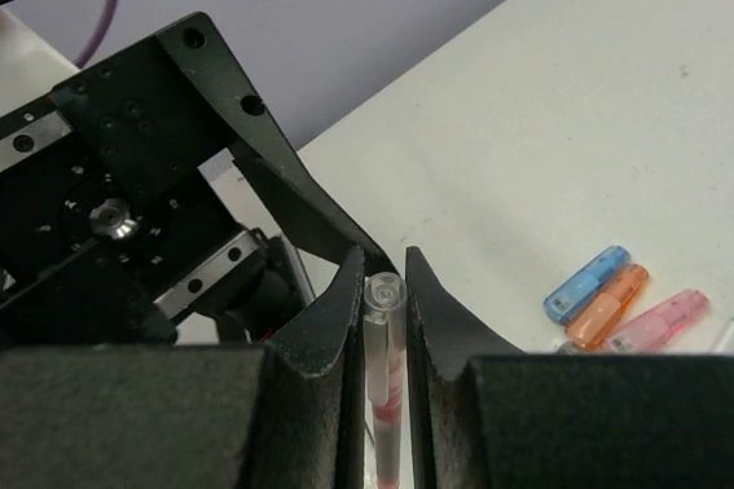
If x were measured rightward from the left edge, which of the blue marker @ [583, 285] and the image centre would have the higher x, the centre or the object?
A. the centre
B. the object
B. the object

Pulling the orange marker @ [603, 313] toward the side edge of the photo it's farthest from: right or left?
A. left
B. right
A. left

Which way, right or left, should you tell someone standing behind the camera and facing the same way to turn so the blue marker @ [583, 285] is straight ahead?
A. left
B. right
B. right

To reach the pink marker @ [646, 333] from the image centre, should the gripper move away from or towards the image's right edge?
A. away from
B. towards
B. towards

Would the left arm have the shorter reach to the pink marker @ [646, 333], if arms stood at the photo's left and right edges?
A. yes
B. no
B. no

